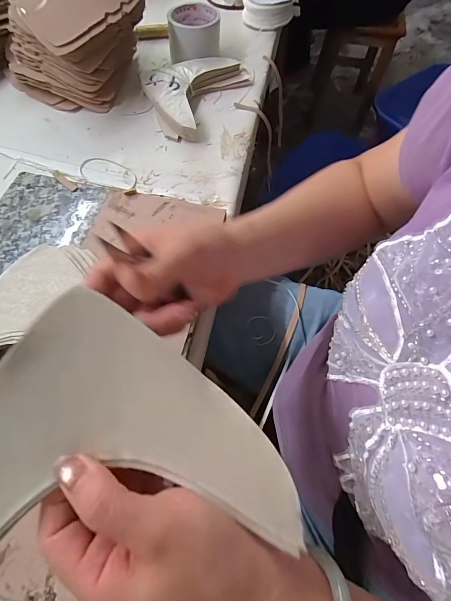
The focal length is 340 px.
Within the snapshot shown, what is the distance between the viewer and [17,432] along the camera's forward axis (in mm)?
173

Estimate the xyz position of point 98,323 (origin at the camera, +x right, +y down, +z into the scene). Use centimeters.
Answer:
(-7.7, 1.2, 19.9)

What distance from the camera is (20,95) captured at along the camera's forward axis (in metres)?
0.527

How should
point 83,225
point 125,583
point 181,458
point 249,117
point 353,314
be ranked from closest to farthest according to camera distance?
point 125,583, point 181,458, point 353,314, point 83,225, point 249,117

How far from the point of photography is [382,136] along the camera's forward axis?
1.666 metres

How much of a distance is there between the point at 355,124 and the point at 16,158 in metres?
1.623

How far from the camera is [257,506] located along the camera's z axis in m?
0.192

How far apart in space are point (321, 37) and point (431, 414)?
2253 millimetres

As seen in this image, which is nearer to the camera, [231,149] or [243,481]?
[243,481]

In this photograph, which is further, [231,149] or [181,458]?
[231,149]

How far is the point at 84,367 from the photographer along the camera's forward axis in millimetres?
192

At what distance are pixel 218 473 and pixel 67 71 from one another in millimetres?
576

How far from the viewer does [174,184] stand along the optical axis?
0.452 meters

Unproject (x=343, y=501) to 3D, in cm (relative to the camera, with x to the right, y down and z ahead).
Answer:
(9.8, 17.0, 32.1)

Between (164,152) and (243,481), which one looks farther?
(164,152)

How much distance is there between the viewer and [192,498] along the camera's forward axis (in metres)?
0.182

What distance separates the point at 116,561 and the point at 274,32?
2.736 feet

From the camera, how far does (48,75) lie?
482 millimetres

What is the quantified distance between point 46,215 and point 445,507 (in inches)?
16.80

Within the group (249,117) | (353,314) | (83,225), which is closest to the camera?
(353,314)

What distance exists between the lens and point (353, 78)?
1.735 metres

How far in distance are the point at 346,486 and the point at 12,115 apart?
2.191ft

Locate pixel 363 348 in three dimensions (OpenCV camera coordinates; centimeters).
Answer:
(8.5, 2.8, 22.6)
